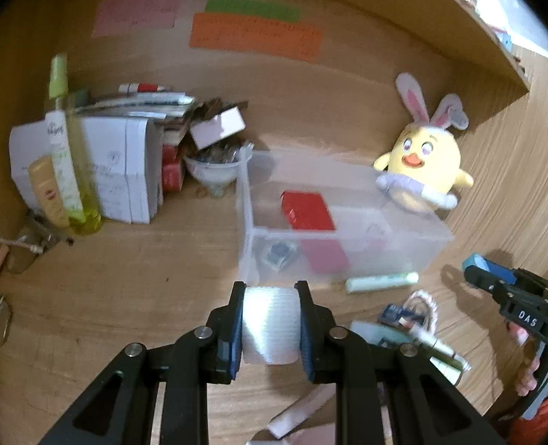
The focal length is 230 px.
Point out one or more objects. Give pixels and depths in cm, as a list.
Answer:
- white gauze roll [270,328]: 8.7 cm

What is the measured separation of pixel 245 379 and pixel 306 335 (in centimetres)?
11.4

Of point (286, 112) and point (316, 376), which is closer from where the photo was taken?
point (316, 376)

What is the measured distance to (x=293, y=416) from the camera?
0.122 m

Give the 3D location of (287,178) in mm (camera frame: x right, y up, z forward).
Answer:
(18, 62, 322)

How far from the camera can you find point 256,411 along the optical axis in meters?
0.130

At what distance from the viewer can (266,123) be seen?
1.238 ft

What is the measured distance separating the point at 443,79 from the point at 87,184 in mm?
680

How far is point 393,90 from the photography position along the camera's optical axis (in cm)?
36.7

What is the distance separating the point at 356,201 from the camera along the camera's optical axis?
37.1cm

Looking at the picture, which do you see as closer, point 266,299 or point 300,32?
point 266,299

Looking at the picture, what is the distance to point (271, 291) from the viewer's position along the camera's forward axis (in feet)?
0.330

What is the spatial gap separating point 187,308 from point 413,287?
0.269 metres

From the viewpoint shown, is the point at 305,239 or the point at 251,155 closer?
the point at 305,239

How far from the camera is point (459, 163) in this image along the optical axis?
321 millimetres

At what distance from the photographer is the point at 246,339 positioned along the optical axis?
0.287 ft

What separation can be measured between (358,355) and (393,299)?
8.43 inches

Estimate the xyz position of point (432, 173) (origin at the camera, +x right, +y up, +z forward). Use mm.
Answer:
(276, 87, 334)
